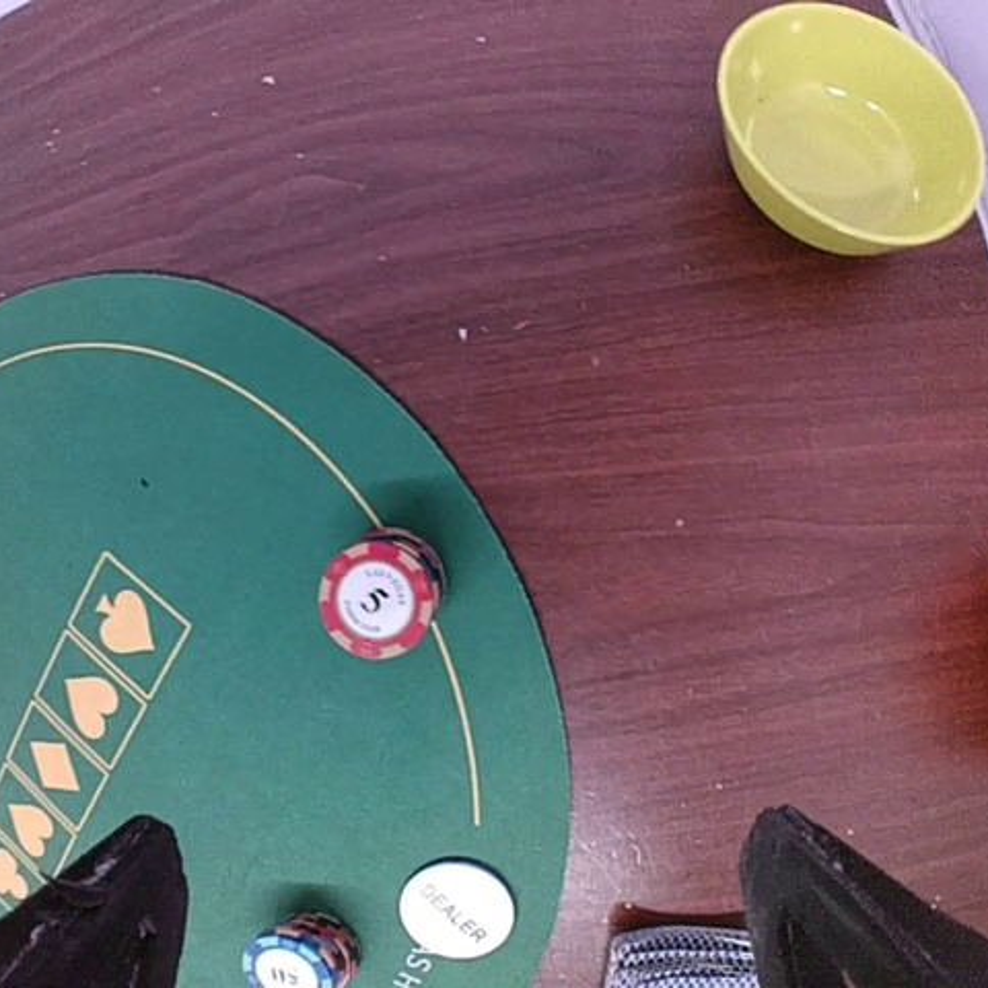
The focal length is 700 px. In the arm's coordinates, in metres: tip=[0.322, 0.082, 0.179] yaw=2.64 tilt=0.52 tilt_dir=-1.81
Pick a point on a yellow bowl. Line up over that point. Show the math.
Yellow bowl: at (851, 132)
Spot straight below the gripper: (525, 674)
Offset right in the image: about 0.154 m
Offset up in the image: about 0.222 m
Image right, in the arm's axes = (cos(yaw), sin(yaw)) = (cos(2.64), sin(2.64)) = (-0.877, 0.481)
Image up, in the arm's axes = (-sin(yaw), cos(yaw)) = (-0.481, -0.877)
Move = offset right * image right + offset up * image up = 0.154 * (-0.877, 0.481) + 0.222 * (-0.481, -0.877) = (-0.242, -0.121) m
Goal = tip + move = (0.322, 0.082) + (-0.242, -0.121) = (0.080, -0.039) m
Length of the move = sqrt((-0.242)^2 + (-0.121)^2) = 0.271 m
Already lined up (within 0.02 m)? 0.271 >= 0.02, so no
